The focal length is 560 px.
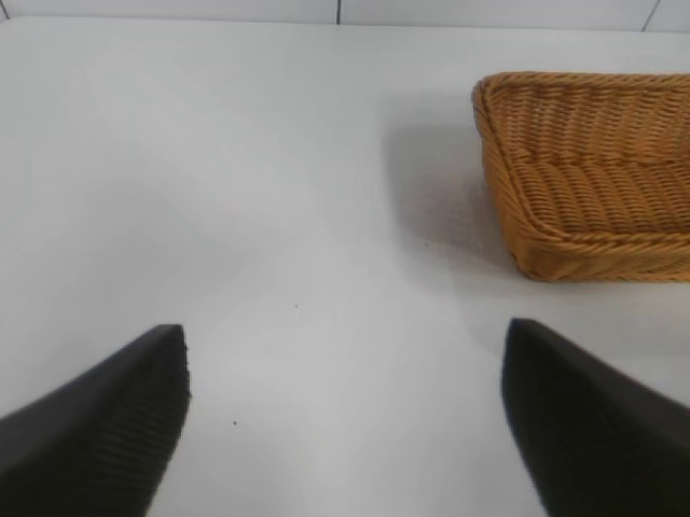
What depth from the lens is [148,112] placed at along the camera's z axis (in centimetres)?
55.6

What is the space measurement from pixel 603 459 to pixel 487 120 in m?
0.40

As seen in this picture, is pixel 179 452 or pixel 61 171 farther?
pixel 61 171

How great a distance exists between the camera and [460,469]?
1.148 ft

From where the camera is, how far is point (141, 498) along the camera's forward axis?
10.0 centimetres

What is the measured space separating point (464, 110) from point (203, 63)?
0.950 feet

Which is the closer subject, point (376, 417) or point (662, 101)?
point (376, 417)

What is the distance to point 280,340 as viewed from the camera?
1.313 feet

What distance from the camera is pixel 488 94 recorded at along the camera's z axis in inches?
18.66

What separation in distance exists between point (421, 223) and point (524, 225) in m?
0.12

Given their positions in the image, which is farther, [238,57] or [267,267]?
[238,57]

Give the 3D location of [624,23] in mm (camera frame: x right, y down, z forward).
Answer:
(351, -285, 723)

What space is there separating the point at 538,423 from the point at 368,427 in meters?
0.27

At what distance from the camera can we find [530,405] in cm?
10.9

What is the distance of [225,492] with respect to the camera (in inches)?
13.07

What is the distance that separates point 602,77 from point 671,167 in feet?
0.39

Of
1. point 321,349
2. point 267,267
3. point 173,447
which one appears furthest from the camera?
point 267,267

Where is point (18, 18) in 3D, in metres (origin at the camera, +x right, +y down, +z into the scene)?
(-0.385, -0.261, 0.651)

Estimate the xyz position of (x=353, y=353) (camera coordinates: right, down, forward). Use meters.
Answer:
(0.001, 0.078, 0.397)

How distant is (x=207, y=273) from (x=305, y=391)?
0.13 meters

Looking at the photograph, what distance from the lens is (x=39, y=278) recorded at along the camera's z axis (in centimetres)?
42.3

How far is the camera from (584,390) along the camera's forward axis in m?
0.09

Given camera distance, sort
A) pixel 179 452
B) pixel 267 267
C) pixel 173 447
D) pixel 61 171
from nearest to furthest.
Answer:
pixel 173 447 → pixel 179 452 → pixel 267 267 → pixel 61 171
